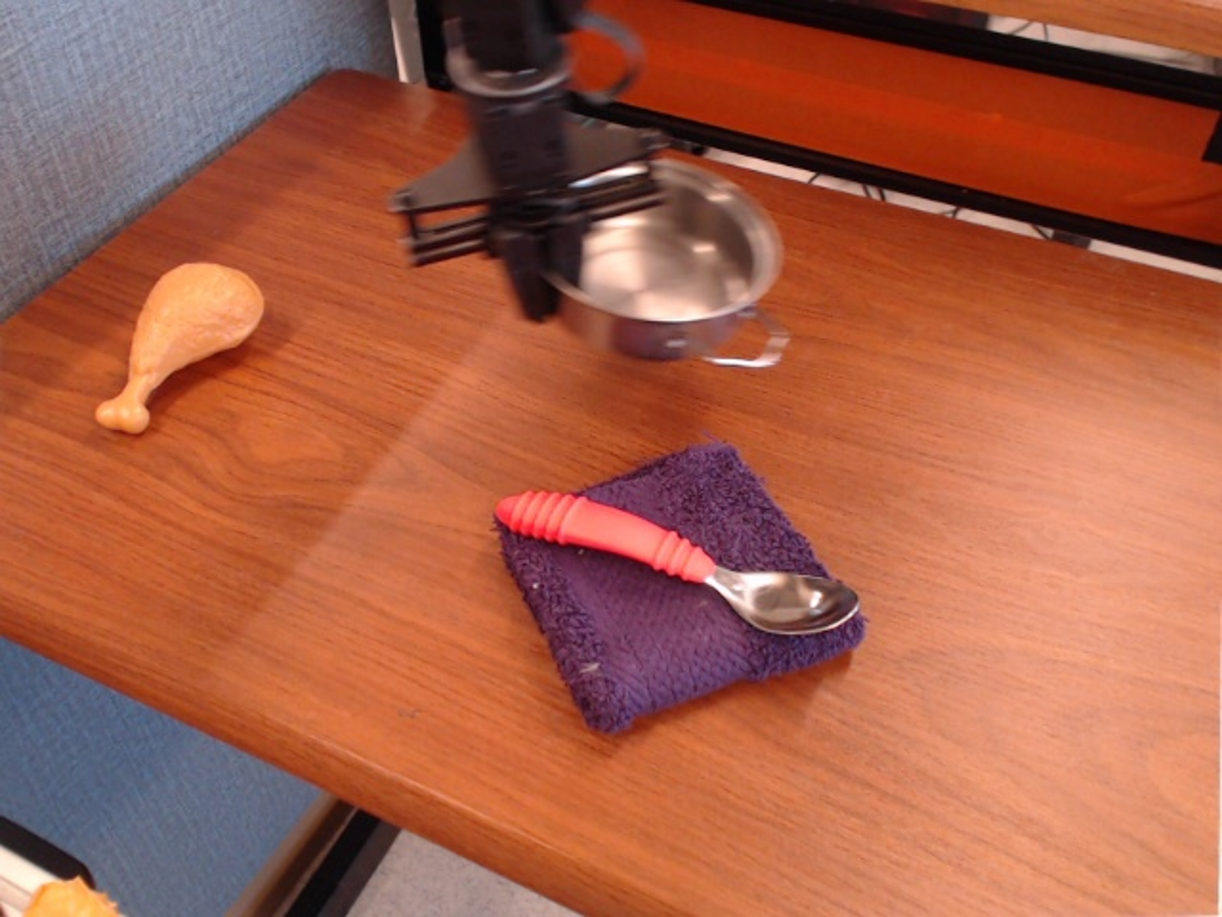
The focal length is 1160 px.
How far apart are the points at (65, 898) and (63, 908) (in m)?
0.002
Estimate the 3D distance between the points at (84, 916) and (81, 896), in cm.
0.5
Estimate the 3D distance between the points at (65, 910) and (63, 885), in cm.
0.6
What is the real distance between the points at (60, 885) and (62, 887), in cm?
0.1
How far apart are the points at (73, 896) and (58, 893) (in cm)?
0.4
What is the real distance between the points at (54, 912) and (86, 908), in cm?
0.7
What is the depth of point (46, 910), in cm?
24.4
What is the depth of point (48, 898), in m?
0.24
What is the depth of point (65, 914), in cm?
24.3
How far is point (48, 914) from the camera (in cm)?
24.3
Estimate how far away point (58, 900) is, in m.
0.24
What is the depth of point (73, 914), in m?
0.24
